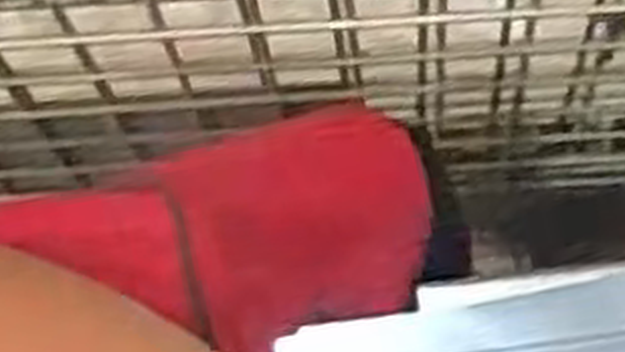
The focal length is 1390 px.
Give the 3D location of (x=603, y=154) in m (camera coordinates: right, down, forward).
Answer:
(0.206, -0.015, 0.970)

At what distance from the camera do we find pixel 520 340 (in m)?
0.584

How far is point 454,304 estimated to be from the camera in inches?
23.22

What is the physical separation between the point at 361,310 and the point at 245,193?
0.076 metres

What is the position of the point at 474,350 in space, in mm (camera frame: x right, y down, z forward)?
(68, 74, 585)

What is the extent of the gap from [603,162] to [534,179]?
0.174ft

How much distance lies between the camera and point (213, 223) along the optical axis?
0.609m

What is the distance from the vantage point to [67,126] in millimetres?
869

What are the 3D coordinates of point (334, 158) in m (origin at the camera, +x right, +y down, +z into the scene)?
(0.010, -0.008, 0.624)

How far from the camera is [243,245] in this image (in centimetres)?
60.1

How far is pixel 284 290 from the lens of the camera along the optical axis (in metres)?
0.591

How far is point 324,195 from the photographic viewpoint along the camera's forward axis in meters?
0.610

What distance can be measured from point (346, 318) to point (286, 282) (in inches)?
1.18

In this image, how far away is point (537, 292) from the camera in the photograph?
0.587m

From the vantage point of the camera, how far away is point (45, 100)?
84.3cm

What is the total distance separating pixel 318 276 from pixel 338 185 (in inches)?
1.74
